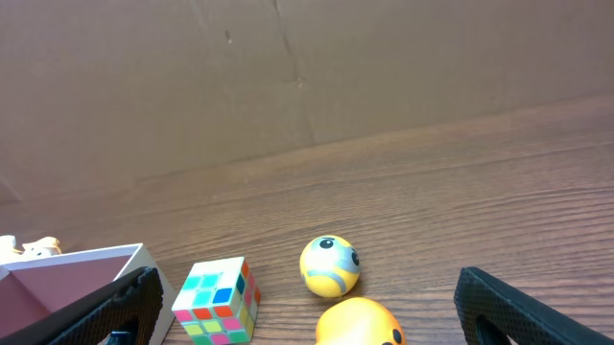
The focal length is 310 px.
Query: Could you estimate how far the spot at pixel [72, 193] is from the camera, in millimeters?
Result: 781 mm.
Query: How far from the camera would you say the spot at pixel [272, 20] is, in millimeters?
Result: 531 mm.
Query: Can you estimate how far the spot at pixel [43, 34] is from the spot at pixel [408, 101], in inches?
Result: 27.7 in.
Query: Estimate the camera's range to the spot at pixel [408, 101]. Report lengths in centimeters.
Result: 56.7 cm.
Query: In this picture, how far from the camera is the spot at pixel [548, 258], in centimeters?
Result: 28.0 cm.
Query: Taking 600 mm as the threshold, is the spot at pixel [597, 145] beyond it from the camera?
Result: No.
